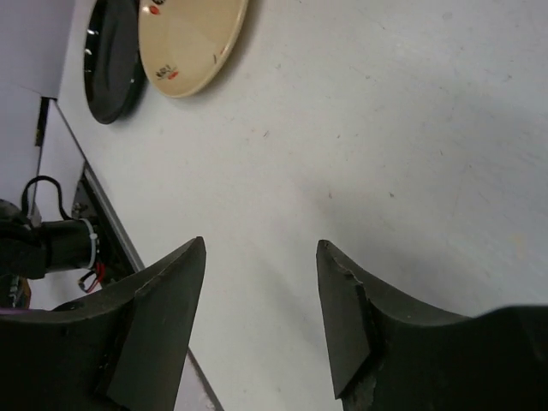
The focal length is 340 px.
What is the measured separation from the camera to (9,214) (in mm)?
352

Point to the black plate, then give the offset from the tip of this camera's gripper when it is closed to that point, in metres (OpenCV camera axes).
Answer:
[110, 60], offset (-0.184, -0.192, 0.238)

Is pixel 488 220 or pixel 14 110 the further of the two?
pixel 14 110

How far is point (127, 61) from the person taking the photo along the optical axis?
35.9 centimetres

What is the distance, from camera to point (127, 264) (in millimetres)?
382

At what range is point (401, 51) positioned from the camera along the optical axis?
165mm

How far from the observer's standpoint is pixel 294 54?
0.692 ft

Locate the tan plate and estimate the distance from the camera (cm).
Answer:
[193,38], 28.2 cm

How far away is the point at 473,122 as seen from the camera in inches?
5.71

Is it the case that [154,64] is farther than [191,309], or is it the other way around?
[154,64]

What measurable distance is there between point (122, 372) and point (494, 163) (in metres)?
0.15

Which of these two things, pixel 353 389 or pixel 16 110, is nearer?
pixel 353 389

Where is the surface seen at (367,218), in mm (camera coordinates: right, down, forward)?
(50, 4, 181)

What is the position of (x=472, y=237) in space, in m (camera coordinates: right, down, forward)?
(0.087, 0.012, 0.147)

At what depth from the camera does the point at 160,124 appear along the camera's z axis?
0.33 m

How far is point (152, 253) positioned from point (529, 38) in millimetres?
331

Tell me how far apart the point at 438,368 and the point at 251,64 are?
0.23 meters

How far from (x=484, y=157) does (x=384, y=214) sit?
52mm

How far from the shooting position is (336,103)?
0.628ft
